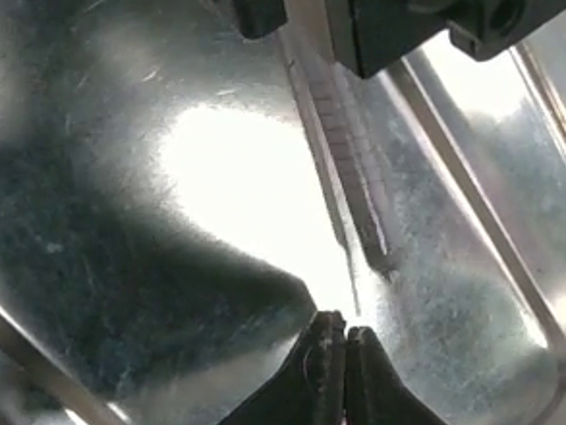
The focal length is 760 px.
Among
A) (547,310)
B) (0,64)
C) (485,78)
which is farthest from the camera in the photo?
(547,310)

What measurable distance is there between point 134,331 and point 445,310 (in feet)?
0.23

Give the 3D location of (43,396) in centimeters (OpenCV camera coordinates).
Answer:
(-4.6, 3.5, 14.8)

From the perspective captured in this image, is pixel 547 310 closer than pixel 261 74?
No

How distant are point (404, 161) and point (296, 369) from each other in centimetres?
6.6

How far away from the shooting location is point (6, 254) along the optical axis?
0.14m

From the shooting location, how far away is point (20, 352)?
0.14 meters

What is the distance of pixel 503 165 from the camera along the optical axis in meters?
0.17

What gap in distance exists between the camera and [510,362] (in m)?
0.18

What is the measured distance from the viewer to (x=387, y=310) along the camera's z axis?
0.554 feet

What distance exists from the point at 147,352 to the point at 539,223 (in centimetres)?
9.4

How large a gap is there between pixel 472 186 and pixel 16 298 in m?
0.10

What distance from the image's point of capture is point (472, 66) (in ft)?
0.52

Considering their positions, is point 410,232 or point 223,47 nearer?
point 223,47

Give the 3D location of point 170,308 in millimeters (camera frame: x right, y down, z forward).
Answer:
(-22, 19, 152)

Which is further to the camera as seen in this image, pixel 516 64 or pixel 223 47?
pixel 516 64

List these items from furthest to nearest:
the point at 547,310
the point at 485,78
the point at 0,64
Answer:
the point at 547,310 > the point at 485,78 > the point at 0,64

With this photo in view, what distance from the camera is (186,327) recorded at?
154 mm

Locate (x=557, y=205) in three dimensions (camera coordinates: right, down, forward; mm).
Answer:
(65, -2, 175)

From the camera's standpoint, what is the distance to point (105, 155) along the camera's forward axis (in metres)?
0.14

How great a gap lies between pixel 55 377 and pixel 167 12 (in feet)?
0.24

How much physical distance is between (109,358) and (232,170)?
4.4 centimetres

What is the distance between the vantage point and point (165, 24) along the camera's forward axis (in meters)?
0.14
